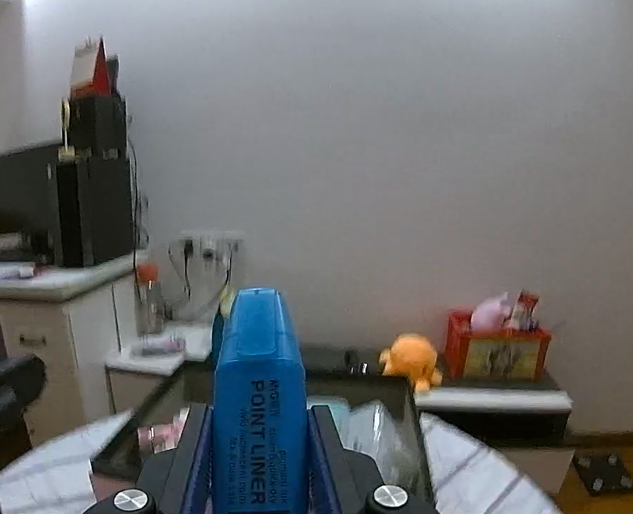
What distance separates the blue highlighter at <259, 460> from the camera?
~0.097 metres
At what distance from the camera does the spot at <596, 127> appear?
~1.300 metres
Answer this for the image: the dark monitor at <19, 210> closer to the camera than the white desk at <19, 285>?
no
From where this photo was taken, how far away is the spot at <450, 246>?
~1.426 metres
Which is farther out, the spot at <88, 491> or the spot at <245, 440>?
the spot at <88, 491>
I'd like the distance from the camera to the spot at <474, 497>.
~0.333 metres
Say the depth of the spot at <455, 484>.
~0.354 metres
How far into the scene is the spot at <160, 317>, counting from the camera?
~1.473 metres
